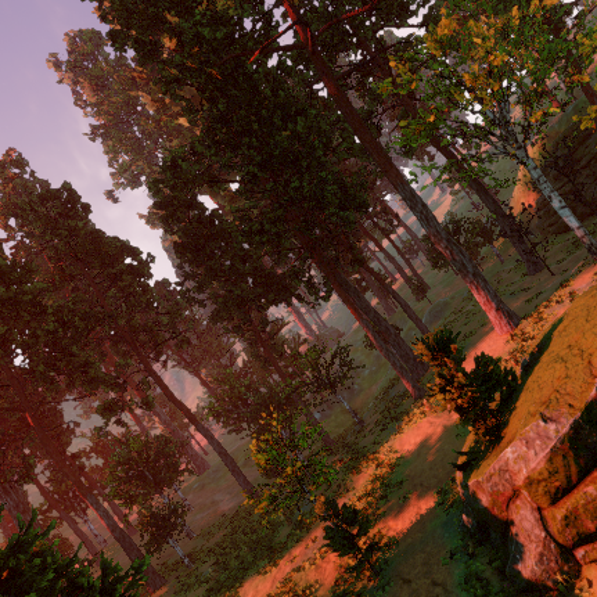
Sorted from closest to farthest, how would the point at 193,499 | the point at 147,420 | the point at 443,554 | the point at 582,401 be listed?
1. the point at 582,401
2. the point at 443,554
3. the point at 193,499
4. the point at 147,420

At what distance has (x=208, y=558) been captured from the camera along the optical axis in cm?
2870

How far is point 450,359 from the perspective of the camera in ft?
40.3

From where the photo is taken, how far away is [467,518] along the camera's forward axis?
13954mm

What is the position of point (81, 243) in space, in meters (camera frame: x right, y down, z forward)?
(-16.93, -4.25, 37.55)

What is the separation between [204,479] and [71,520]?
1232 cm

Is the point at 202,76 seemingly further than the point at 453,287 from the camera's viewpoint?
No

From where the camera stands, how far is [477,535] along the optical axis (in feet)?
44.5

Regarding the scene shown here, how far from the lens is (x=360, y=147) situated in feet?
101

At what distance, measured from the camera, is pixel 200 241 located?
35.7m

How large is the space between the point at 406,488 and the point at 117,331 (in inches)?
1075

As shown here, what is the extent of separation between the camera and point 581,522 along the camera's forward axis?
9723 millimetres

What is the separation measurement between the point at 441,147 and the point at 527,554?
27819mm

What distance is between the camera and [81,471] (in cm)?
4463

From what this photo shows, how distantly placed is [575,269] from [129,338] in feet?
108

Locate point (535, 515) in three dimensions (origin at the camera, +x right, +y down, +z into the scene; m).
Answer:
(6.05, 5.56, 10.45)

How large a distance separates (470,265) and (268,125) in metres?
13.7

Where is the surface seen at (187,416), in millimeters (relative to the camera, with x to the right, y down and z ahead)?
(-8507, 9365, 35712)

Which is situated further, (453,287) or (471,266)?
(453,287)

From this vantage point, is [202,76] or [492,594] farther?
[202,76]

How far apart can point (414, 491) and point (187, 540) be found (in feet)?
78.4

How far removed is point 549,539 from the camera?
1033 cm

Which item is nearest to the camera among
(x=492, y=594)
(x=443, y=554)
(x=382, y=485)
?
(x=492, y=594)
